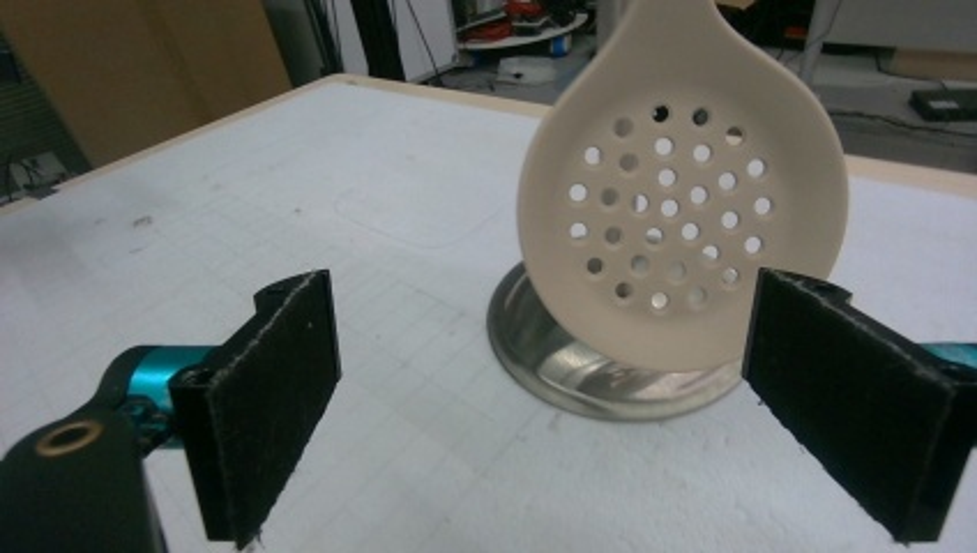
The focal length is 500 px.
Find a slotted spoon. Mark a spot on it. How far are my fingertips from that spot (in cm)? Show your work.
Where the fingertips would meet: at (527, 314), depth ~ 11.2 cm
Slotted spoon: at (683, 187), depth ~ 20.5 cm
Ahead = object depth - fingertip depth = 20.5 - 11.2 = 9.3 cm
Right of the fingertips ~ 7.2 cm
Down from the fingertips ~ -4.5 cm
Total distance = sqrt(ahead**2 + right**2 + down**2) = sqrt(9.3**2 + 7.2**2 + (-4.5)**2) = 12.6 cm
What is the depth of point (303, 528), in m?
0.20
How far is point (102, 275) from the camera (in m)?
0.39
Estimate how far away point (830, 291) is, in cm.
8.1
